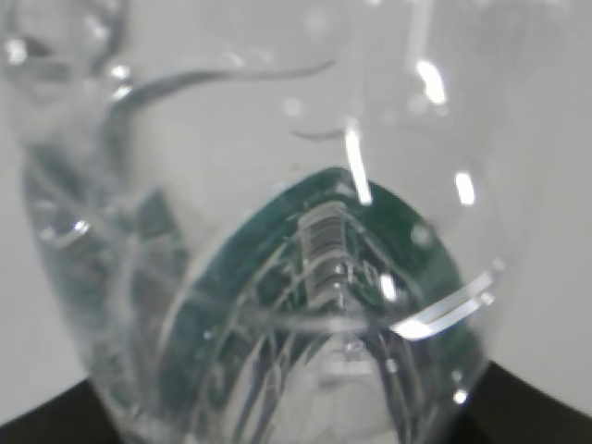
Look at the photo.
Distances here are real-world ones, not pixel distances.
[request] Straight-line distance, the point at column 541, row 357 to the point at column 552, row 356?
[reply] 6 mm
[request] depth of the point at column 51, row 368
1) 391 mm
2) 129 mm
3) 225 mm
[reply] 1)
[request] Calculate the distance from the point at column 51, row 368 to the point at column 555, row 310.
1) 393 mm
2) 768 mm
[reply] 1)
